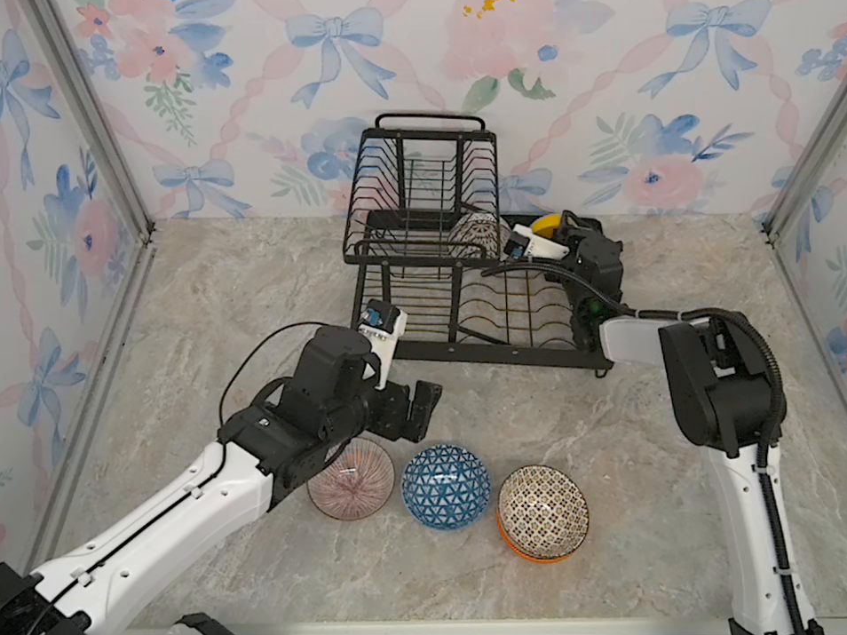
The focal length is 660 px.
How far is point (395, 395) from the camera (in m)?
0.718
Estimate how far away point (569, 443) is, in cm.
95.5
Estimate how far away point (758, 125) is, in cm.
110.5
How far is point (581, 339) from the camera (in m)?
0.910
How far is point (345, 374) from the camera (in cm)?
62.2
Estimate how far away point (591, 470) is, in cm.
93.5
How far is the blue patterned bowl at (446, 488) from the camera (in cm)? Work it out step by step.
Actual size ≈ 12.4 cm
Edge pixels: (399, 488), (493, 488)
Size in pixels = 493 − 399 = 94 px
Depth = focal length × actual size ÷ size in pixels = 660 × 12.4 ÷ 94 = 87.1 cm
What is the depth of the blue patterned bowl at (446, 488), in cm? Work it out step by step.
Actual size ≈ 11.4 cm
Edge pixels: (446, 443), (446, 532)
Size in pixels = 532 − 443 = 89 px
Depth = focal length × actual size ÷ size in pixels = 660 × 11.4 ÷ 89 = 84.5 cm
